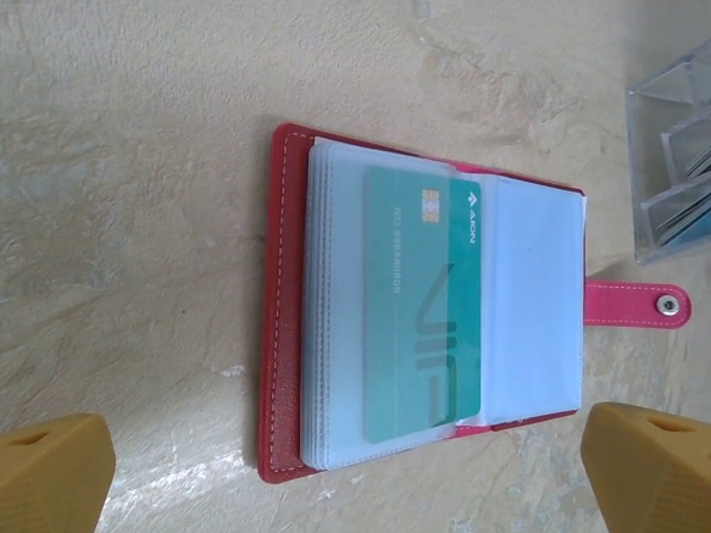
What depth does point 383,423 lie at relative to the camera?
149 millimetres

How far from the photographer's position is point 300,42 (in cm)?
14.7

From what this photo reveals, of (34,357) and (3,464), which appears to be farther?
(34,357)

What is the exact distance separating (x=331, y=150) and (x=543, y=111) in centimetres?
12.6

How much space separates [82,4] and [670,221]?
0.901 feet

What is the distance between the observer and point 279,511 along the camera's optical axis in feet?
0.478

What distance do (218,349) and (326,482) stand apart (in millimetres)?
58

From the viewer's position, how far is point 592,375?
240 millimetres

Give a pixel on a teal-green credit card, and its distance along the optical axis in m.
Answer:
[422,301], 0.159 m

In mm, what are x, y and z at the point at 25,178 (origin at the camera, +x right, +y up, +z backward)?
(-78, 21, -107)

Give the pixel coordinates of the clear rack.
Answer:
(690,149)

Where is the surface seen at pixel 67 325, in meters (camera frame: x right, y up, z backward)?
(-0.070, -0.014, -0.113)

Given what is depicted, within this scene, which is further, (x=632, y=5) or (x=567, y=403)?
(x=632, y=5)

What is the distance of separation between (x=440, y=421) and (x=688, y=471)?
103 millimetres

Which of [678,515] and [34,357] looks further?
[34,357]

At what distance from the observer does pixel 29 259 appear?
10.8cm

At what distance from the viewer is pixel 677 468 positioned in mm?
67

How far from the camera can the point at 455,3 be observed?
0.606ft

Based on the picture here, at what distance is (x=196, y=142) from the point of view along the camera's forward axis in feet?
0.426
